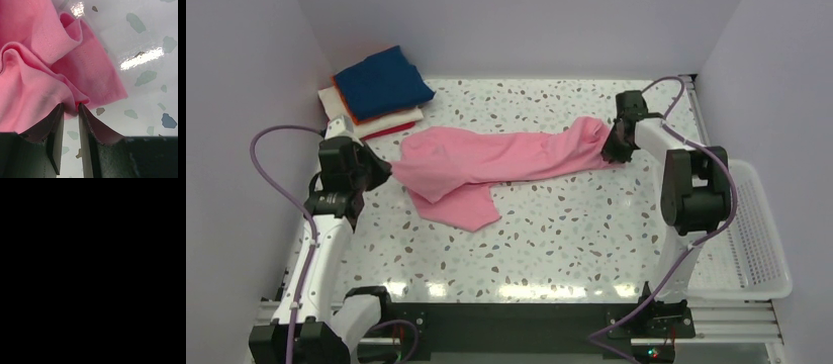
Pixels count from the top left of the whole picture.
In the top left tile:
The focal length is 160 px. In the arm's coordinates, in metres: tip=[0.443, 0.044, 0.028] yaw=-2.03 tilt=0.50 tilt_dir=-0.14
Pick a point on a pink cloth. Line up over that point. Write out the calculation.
Pink cloth: pixel (21, 70)
Where the gripper would land: (70, 107)
Offset right in the image ≈ -0.039 m
Offset up in the image ≈ 0.038 m
Image right, in the arm's axes = (cos(yaw), sin(yaw)) = (cos(-2.03), sin(-2.03)) = (-0.443, -0.896)
Image up, in the arm's axes = (-sin(yaw), cos(yaw)) = (0.896, -0.443)
Move = offset right * image right + offset up * image up = -0.039 * (-0.443, -0.896) + 0.038 * (0.896, -0.443) = (0.051, 0.018) m
New position = tip + move = (0.443, 0.044) + (0.051, 0.018) = (0.494, 0.062) m
Distance to move = sqrt(0.051^2 + 0.018^2) = 0.054 m
Lined up before moving (within 0.02 m)? 0.054 >= 0.02, so no
